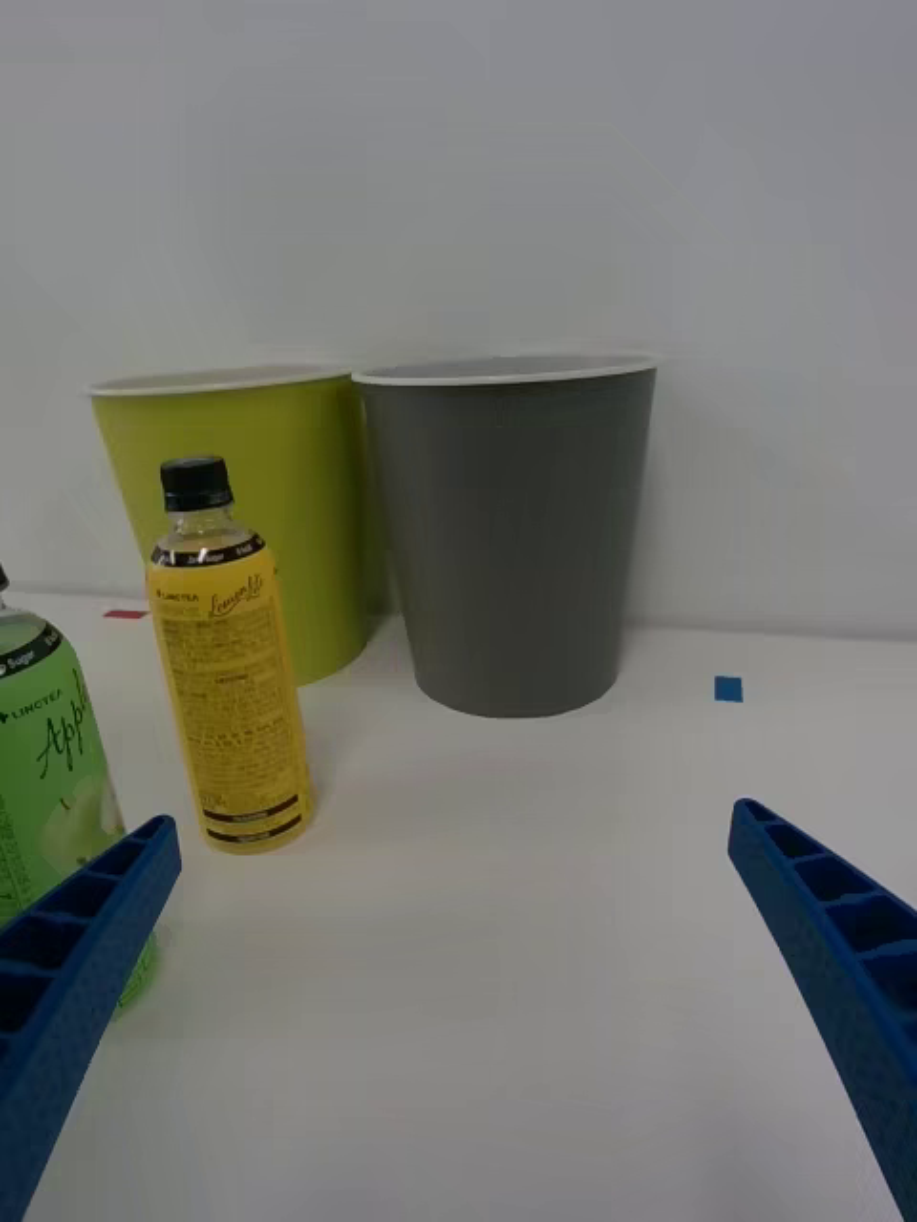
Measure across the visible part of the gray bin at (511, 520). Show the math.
True size ≈ 16.0 cm
Opposite edges: (390, 537), (631, 537)
Size in the image = 631 - 390 = 241 px
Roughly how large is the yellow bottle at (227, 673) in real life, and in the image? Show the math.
True size ≈ 20.5 cm
Opposite edges: (192, 459), (256, 851)
Size in the image = √((256 - 192)² + (851 - 459)²) = 397 px
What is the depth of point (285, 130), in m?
0.571
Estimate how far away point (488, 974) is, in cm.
32.1
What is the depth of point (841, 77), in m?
0.473
